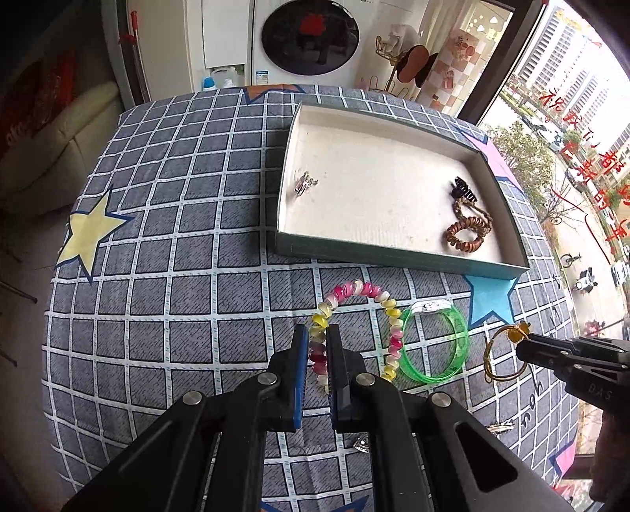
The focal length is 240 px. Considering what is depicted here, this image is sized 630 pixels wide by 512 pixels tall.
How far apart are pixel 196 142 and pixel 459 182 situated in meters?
0.35

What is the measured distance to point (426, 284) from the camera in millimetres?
216

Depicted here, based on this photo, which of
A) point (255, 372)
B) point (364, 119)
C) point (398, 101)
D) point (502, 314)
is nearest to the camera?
point (255, 372)

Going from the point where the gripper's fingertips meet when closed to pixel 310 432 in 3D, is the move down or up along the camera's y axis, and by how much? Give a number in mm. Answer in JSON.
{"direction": "down", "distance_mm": 86}

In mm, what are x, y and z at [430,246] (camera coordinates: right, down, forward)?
(117, -23, 232)

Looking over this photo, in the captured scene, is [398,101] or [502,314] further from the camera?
[398,101]

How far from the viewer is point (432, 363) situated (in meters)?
0.19

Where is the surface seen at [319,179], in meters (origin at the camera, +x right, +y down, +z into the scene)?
(0.002, -0.096, 0.246)

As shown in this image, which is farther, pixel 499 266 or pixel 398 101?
pixel 398 101

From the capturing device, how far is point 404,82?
0.88 m

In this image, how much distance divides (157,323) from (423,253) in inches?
9.05

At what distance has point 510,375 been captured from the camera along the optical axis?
0.524 feet

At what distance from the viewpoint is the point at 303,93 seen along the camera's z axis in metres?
0.33

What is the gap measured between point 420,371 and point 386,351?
3.8 centimetres

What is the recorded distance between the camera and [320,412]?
159 mm

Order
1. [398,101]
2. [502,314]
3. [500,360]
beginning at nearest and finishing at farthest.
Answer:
[500,360] < [502,314] < [398,101]

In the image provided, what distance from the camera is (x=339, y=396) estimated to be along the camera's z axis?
74 mm

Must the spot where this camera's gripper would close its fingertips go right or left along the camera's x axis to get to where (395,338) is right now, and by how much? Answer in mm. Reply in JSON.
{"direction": "right", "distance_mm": 49}

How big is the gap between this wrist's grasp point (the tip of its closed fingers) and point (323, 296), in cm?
6.8

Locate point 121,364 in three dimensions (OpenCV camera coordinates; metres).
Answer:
(-0.167, 0.081, 0.145)

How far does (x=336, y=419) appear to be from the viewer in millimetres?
66

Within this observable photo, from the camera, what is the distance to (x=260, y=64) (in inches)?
36.62

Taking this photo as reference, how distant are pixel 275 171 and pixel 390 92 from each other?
133.9cm

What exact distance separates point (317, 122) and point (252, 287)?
239mm

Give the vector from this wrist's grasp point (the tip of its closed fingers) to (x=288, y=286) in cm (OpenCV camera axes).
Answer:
(-2.4, -2.1, 6.6)

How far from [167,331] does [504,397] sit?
1.110ft

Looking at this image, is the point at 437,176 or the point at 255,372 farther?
the point at 437,176
